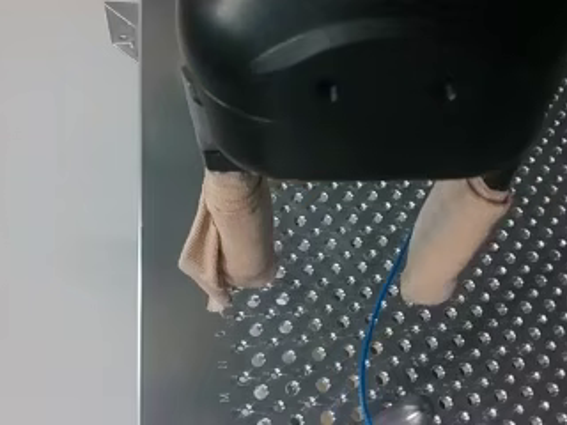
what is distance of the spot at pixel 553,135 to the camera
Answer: 47.5 centimeters
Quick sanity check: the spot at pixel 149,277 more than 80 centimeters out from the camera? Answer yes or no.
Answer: no
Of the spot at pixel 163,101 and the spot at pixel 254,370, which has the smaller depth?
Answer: the spot at pixel 254,370
